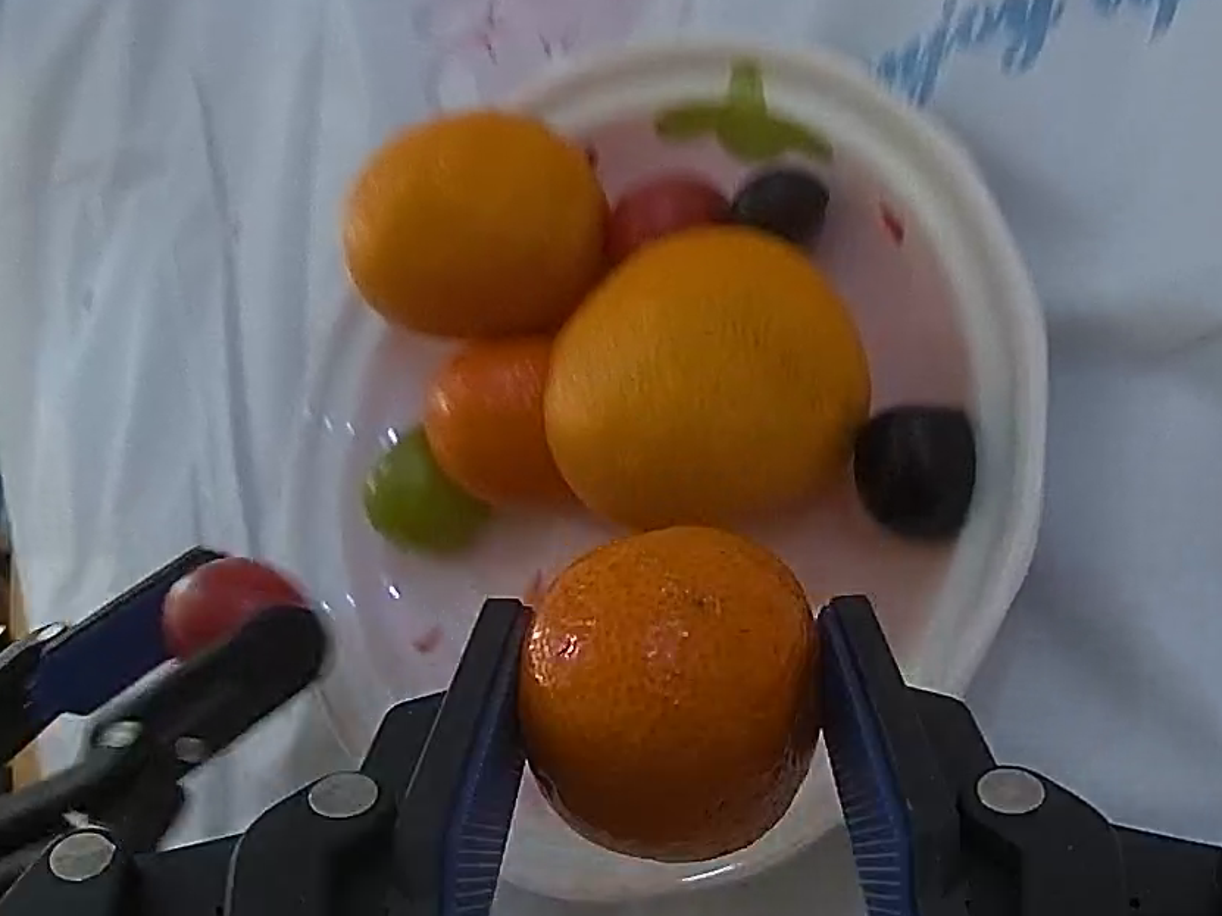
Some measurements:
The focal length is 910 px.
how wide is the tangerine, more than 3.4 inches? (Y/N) N.
